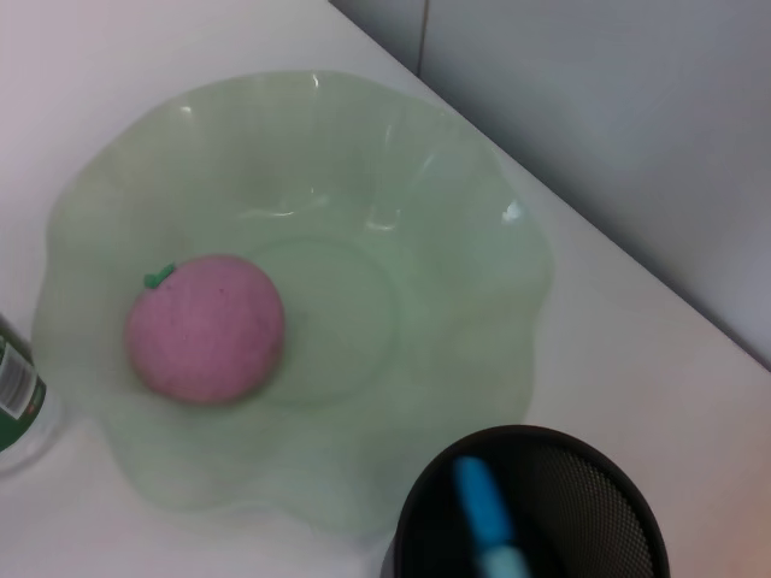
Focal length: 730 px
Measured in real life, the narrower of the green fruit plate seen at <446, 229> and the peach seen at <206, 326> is the peach.
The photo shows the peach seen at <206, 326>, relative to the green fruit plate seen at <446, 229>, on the left.
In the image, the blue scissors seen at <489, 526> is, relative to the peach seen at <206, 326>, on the right.
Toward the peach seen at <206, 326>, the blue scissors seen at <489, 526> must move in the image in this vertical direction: up.
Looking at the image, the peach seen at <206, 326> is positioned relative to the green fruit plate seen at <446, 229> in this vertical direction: down.
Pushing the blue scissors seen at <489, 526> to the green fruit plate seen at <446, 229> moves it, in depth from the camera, farther
